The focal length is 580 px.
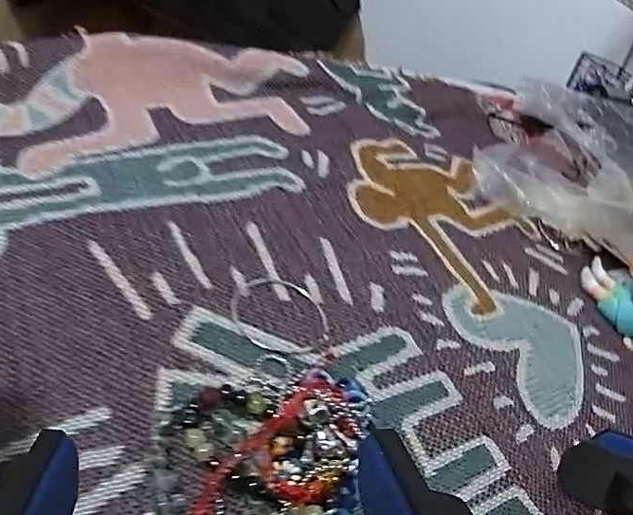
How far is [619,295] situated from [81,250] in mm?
372

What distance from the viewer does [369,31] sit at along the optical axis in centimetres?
136.2

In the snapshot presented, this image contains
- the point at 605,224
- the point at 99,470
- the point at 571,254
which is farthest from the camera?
the point at 571,254

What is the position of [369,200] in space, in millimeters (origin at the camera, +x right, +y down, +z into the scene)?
(37, -40, 408)

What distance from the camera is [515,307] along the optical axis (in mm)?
376

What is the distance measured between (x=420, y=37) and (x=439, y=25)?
0.063 meters

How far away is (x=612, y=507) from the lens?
0.494ft

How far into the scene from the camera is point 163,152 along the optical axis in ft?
1.231

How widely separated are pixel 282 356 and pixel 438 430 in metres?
0.086

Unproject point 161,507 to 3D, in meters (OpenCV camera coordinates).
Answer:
(-0.055, 0.092, 0.195)

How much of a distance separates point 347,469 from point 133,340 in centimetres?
11.2

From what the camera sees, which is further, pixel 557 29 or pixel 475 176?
pixel 557 29

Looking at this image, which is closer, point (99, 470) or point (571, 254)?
point (99, 470)

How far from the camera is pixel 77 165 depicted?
0.336 metres

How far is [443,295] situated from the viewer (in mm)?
358

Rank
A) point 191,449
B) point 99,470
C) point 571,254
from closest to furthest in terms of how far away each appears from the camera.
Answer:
1. point 99,470
2. point 191,449
3. point 571,254

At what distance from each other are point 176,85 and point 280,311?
0.234m

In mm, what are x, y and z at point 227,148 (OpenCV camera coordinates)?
(-61, -77, 404)

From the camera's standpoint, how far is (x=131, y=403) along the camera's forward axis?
0.231 metres

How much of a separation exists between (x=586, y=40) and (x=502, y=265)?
0.719 m

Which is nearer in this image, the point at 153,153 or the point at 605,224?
the point at 153,153

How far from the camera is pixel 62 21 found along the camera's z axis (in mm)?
532

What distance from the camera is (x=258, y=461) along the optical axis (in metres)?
0.211
